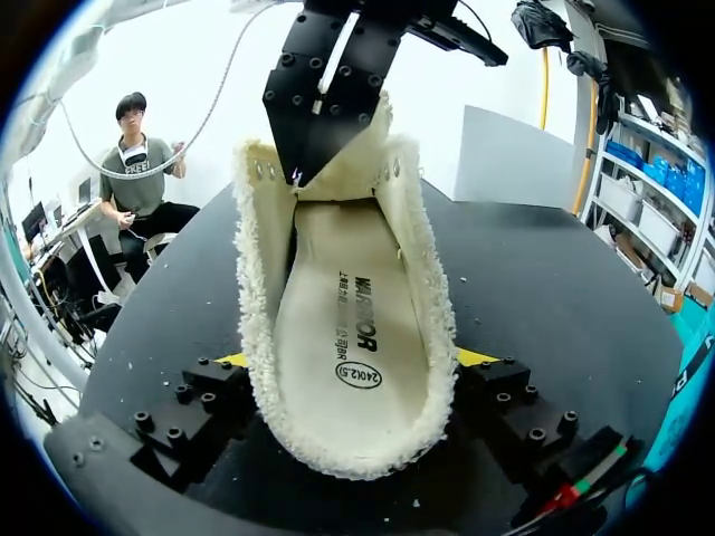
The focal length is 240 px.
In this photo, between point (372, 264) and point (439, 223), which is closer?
point (372, 264)

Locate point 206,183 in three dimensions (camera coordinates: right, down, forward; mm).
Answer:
(-1008, -542, 1239)

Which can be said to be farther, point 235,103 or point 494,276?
point 235,103

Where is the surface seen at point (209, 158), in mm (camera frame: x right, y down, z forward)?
(-946, -683, 1148)

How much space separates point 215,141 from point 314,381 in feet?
5.13

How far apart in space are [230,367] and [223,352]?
61 mm

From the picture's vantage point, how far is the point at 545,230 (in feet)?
0.82

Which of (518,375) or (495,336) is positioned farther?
(495,336)

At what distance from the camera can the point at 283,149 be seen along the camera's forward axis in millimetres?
87

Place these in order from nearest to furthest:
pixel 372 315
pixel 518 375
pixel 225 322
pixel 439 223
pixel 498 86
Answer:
pixel 518 375, pixel 372 315, pixel 225 322, pixel 439 223, pixel 498 86

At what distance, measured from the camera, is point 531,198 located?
0.32m

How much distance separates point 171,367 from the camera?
102 mm

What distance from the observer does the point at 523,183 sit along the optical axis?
29.9 cm

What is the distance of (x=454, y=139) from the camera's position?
0.27m

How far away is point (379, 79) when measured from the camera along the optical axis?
73mm

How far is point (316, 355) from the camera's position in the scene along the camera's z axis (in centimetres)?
8.5

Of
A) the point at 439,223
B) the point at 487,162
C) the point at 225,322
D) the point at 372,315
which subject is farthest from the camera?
the point at 487,162

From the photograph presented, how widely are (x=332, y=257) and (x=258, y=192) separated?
0.06 meters

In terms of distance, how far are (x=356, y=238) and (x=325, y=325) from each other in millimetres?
76

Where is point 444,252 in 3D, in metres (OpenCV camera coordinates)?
(0.077, -0.012, 0.203)

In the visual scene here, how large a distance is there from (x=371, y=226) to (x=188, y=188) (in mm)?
1658

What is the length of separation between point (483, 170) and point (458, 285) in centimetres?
21.5

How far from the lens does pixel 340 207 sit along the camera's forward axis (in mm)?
187
